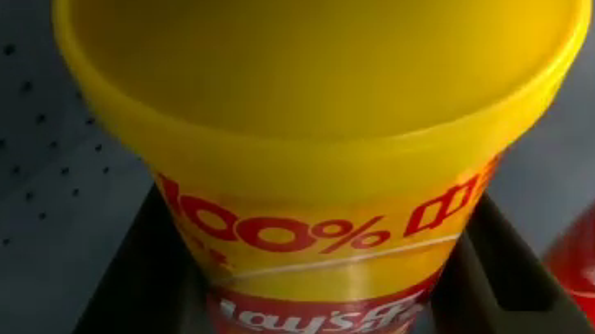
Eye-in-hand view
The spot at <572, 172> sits 37.9 cm from the camera.
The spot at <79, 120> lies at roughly 31.7 cm from the camera.
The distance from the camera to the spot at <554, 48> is 5.7 cm.
